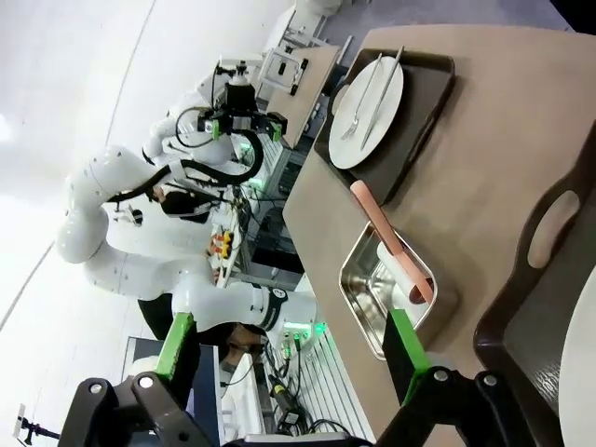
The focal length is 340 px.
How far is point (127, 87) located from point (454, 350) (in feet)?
15.009

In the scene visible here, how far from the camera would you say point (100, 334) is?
2783mm

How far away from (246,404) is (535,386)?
3.486ft

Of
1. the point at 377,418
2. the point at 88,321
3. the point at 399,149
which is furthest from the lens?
the point at 88,321

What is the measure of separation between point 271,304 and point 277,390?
0.285 meters

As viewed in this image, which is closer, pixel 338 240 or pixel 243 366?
pixel 338 240

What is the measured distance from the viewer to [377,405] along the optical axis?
1.387 feet

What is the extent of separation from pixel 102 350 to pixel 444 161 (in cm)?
327.0

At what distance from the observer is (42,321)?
2528mm

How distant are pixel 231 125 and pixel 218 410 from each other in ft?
3.031

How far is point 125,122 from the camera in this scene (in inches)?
155.80

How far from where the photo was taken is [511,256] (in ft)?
1.022

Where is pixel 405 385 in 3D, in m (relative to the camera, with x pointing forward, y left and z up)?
(0.106, -0.037, -0.055)

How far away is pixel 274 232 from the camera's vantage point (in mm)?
2041

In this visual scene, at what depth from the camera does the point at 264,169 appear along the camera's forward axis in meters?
2.013

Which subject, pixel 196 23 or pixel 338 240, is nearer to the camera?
pixel 338 240

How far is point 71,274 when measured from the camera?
10.443 ft

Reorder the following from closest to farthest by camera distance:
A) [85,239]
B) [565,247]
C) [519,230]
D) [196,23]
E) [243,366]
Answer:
[565,247] → [519,230] → [85,239] → [243,366] → [196,23]

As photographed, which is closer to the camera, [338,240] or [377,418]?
[377,418]

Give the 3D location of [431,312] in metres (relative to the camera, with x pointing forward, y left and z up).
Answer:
(0.333, -0.140, -0.088)

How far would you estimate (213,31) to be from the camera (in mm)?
3618

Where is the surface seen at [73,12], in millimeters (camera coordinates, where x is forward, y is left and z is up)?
(2910, 2855, 2728)

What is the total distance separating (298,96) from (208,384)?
1644 mm
